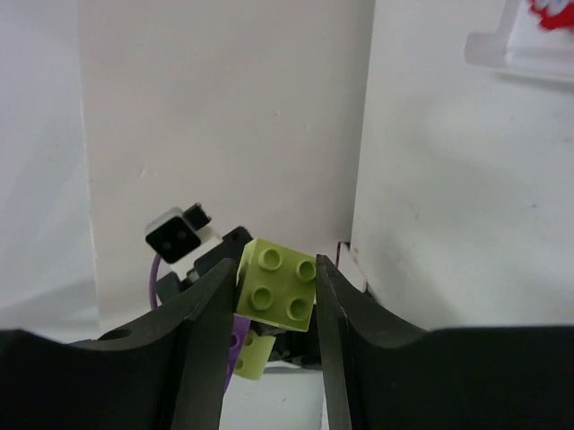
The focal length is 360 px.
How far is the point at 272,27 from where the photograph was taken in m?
0.679

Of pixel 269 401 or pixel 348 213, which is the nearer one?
pixel 348 213

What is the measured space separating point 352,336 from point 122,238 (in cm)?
78.2

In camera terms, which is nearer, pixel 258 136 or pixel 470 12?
pixel 470 12

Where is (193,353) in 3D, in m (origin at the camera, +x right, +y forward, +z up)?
(-0.021, 0.077, -0.030)

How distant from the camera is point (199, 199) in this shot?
0.755 meters

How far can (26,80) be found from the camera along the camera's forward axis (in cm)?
69.4

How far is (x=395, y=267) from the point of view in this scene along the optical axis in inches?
19.69

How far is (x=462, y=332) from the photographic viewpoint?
3.3 centimetres

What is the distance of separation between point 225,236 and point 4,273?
77.0 centimetres

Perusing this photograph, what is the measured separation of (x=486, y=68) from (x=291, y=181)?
19.45 inches

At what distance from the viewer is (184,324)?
0.079m

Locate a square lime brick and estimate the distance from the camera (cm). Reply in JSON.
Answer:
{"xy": [280, 288], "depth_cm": 14.4}

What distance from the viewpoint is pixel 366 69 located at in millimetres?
716

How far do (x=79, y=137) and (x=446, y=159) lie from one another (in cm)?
71.1

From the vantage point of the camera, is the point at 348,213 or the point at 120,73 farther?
the point at 348,213

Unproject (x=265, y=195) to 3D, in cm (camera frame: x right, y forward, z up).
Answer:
(-4.9, 77.2, 4.7)

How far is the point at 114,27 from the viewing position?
65.1cm
